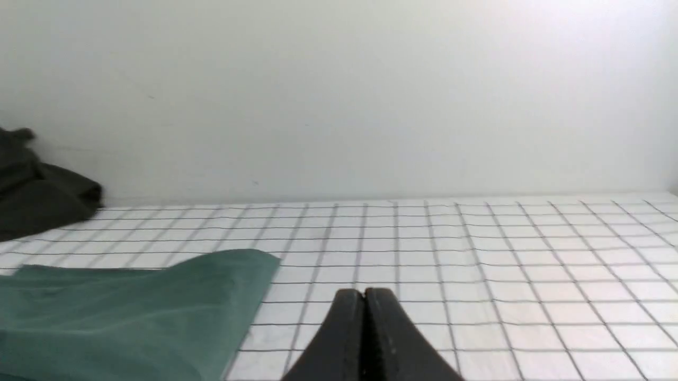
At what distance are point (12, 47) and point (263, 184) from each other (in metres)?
0.40

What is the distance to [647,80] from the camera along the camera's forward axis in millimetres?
651

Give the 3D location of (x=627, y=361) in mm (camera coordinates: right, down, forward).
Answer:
(220, 129, 381)

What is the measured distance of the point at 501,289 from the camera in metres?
0.49

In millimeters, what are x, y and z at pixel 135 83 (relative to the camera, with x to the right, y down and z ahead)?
(-310, -169, 703)

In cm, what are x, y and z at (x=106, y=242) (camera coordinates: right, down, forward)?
(-33.1, 5.9, 66.0)

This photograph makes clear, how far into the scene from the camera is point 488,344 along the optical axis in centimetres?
40.9

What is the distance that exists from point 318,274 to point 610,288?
30.1 cm

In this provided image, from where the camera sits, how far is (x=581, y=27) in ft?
2.05

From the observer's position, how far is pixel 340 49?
2.158ft

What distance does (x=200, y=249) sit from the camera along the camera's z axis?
2.039 feet

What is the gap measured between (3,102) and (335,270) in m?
0.58

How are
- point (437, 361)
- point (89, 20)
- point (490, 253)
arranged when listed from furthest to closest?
point (89, 20) > point (490, 253) > point (437, 361)

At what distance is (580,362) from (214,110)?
57.0 cm

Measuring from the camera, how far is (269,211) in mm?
736

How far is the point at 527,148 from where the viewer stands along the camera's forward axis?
70.9 centimetres

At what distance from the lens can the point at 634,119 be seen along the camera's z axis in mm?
678

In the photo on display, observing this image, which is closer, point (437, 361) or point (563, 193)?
point (437, 361)

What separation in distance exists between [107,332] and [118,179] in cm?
48.8

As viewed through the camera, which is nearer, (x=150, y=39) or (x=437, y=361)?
(x=437, y=361)

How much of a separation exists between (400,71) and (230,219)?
1.069 feet

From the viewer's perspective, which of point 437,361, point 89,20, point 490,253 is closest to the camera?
point 437,361

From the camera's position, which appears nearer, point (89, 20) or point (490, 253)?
point (490, 253)
